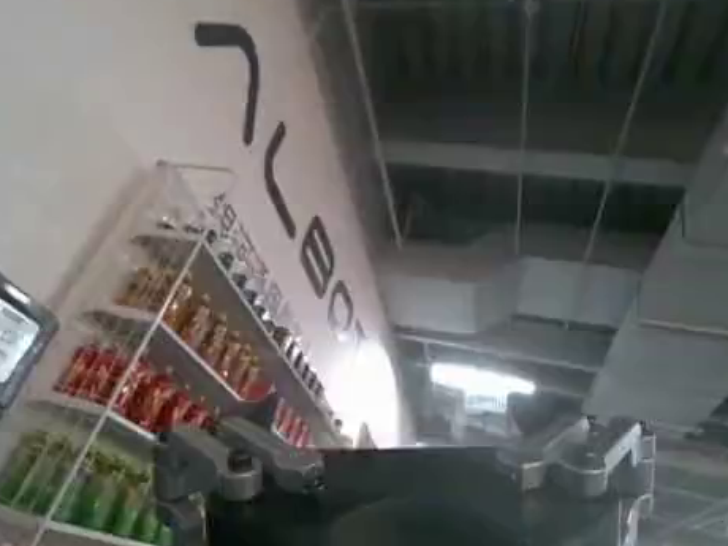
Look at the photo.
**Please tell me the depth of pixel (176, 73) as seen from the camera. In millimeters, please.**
2061mm

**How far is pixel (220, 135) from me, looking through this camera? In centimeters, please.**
240.8cm

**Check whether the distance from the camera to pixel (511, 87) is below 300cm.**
no

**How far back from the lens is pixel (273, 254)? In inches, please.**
122.2in

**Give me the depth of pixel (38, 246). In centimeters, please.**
160.4cm

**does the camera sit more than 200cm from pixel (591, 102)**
yes

